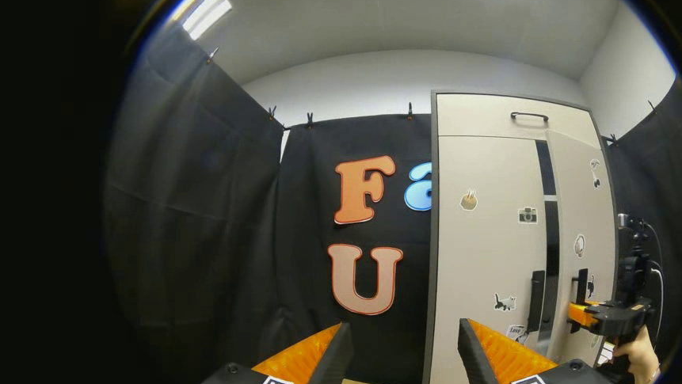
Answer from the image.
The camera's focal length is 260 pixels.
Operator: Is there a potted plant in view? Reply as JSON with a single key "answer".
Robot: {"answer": "no"}
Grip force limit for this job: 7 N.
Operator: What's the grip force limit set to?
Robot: The grip force limit is 7 N.
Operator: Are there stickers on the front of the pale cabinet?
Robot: Yes, several small stickers are on its front.
Operator: So how far away from us is the point @ x=486, y=241 in this picture?
Robot: 0.42m.
Operator: Are the camera and the surface at x=374, y=103 separated by more than 1m? Return a boolean.
Robot: True
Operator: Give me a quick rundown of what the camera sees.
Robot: A tall pale cabinet with dark trim and small stickers stands right of centre, in front of black curtains clipped up along the walls. Big cutout letters hang on the back curtain, and orange-and-black gripper fingers show at the bottom edge. At the right, a hand is by another orange-and-black device near the cabinet.
